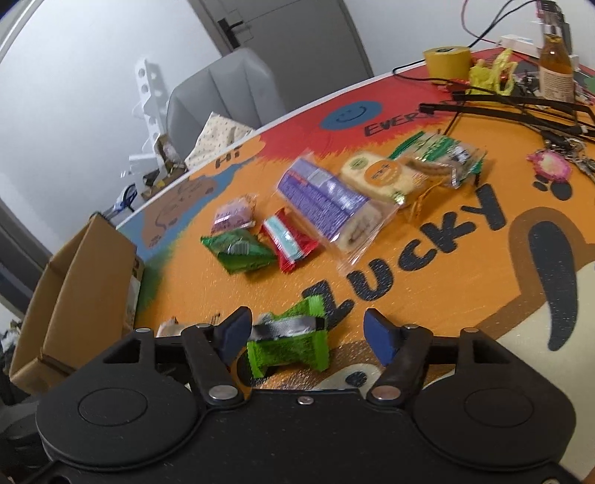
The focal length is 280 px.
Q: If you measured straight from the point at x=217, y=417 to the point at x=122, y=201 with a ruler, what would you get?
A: Somewhere around 2046 millimeters.
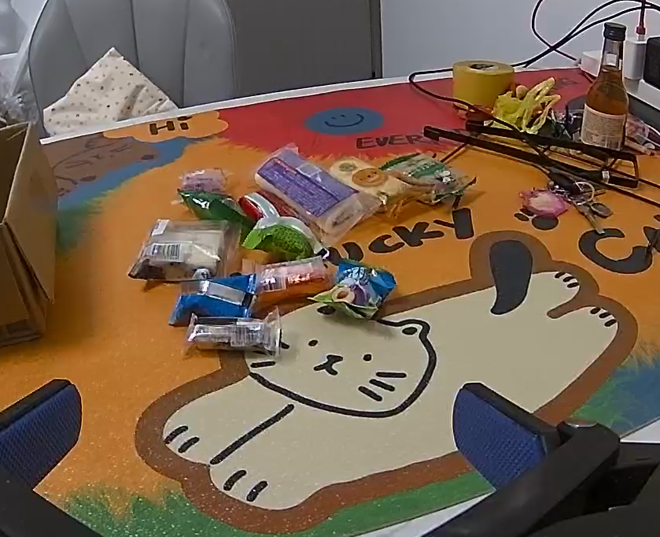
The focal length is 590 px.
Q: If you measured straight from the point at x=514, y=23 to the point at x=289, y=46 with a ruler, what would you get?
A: Somewhere around 1104 millimeters.
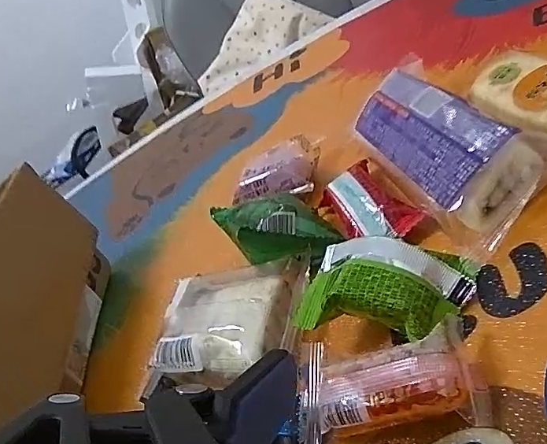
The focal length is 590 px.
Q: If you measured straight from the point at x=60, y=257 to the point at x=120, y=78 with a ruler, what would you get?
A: Somewhere around 1591 millimeters.
